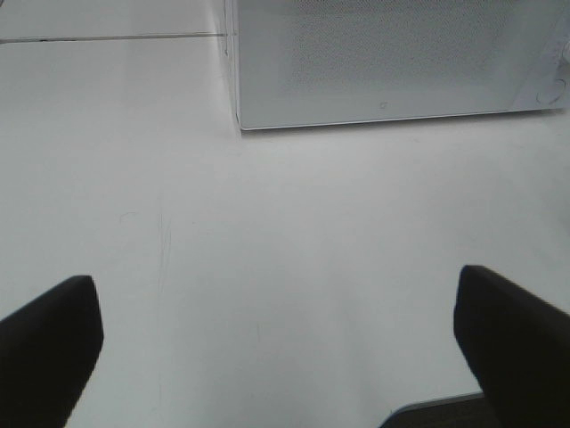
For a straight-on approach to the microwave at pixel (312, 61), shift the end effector 0.036 m right and 0.038 m up.
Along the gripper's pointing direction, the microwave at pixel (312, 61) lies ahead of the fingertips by 0.378 m.
